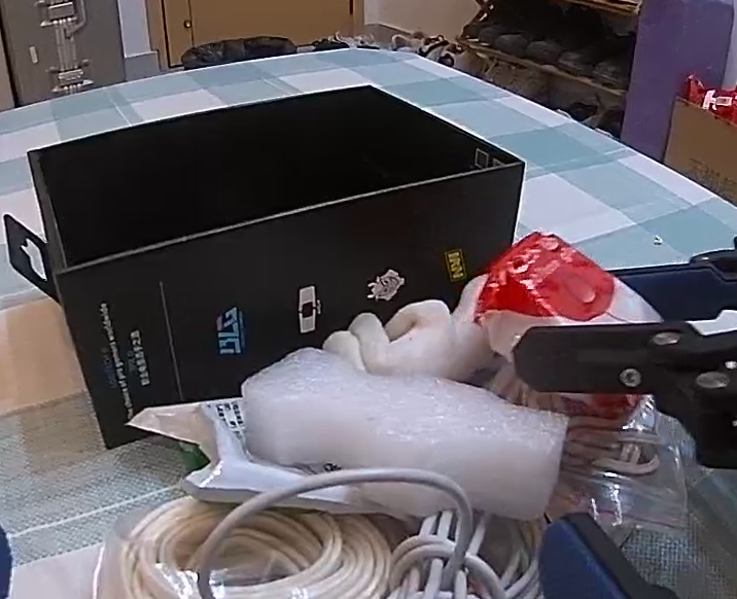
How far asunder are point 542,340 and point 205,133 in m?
0.19

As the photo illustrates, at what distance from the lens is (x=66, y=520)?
0.581 ft

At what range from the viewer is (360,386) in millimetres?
180

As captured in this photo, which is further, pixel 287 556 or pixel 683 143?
pixel 683 143

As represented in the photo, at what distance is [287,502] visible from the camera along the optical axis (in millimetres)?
153

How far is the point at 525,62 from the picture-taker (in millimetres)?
1654

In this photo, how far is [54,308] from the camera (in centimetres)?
27.2

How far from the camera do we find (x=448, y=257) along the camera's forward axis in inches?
9.55

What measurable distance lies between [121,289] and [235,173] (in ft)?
0.46

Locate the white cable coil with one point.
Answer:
(282,598)

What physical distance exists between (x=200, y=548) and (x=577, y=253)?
150mm

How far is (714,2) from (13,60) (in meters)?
1.85

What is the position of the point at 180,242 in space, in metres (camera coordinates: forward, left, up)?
(0.180, 0.055, 0.017)

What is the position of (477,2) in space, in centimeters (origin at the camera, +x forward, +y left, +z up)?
(187.0, -37.4, 95.5)

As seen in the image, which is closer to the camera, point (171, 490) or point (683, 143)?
point (171, 490)

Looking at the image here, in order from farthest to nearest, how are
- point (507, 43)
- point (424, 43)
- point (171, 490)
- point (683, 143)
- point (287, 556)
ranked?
1. point (424, 43)
2. point (507, 43)
3. point (683, 143)
4. point (171, 490)
5. point (287, 556)

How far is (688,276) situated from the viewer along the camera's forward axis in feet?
0.64

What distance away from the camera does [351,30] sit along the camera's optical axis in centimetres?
261.0
